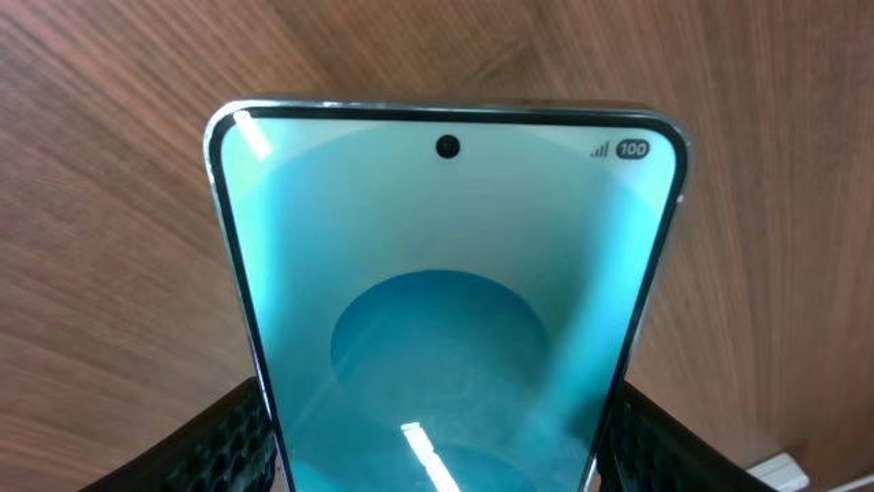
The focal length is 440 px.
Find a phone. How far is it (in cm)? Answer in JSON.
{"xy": [444, 227], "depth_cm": 6.8}
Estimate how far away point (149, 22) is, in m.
0.099
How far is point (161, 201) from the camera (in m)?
0.125
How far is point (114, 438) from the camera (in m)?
0.180
